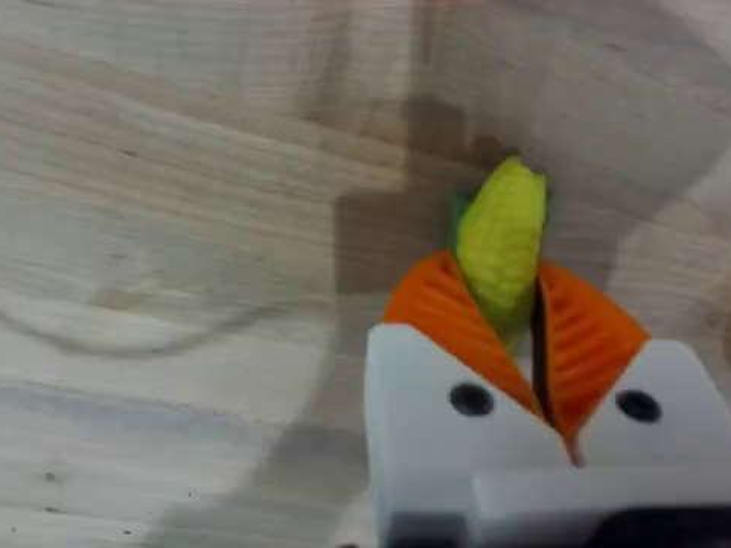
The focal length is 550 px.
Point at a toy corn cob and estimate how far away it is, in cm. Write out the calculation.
Position in the image: (504, 235)
Edges: (456, 244), (538, 258)
Apparent size = sqrt((538 - 456)^2 + (258 - 244)^2) = 83 px
Actual size: about 2.6 cm
Distance from the camera = focal length * actual size / apparent size = 550 * 2.6 / 83 = 17.2 cm
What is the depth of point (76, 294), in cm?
19.9
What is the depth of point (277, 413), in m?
0.230
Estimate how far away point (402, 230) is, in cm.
19.6
